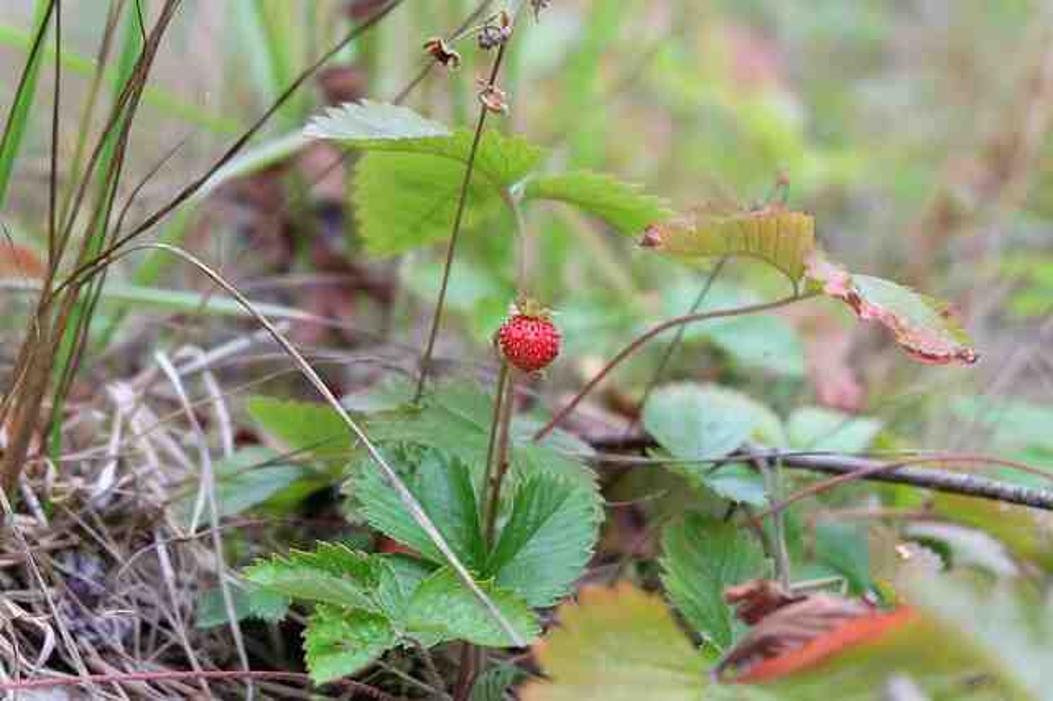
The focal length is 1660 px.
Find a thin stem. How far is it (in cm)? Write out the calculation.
Pixel: (354, 428)
Edge pixels: (166, 244), (522, 645)
Size in pixels = sqrt((522 - 166)**2 + (645 - 244)**2) = 536 px
Physical size ~ 9.3 cm
Depth = focal length * physical size / size in pixels = 1660 * 9.3 / 536 = 28.8 cm
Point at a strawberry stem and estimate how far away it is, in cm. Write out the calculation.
Pixel: (453, 237)
Edge pixels: (417, 402), (505, 43)
Size in pixels = sqrt((505 - 417)**2 + (402 - 43)**2) = 370 px
Physical size ~ 7.0 cm
Depth = focal length * physical size / size in pixels = 1660 * 7.0 / 370 = 31.4 cm
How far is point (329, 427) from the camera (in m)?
0.34
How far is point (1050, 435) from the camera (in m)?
0.41
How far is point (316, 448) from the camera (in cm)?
33.8
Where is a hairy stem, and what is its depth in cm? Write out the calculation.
Pixel: (652, 336)
Edge pixels: (533, 435), (813, 293)
Size in pixels = sqrt((813 - 533)**2 + (435 - 293)**2) = 314 px
Physical size ~ 6.0 cm
Depth = focal length * physical size / size in pixels = 1660 * 6.0 / 314 = 31.7 cm
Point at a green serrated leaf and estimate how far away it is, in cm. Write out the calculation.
Pixel: (471, 433)
Edge pixels: (369, 417), (594, 473)
Size in pixels = sqrt((594 - 369)**2 + (473 - 417)**2) = 232 px
Physical size ~ 4.5 cm
Depth = focal length * physical size / size in pixels = 1660 * 4.5 / 232 = 32.2 cm
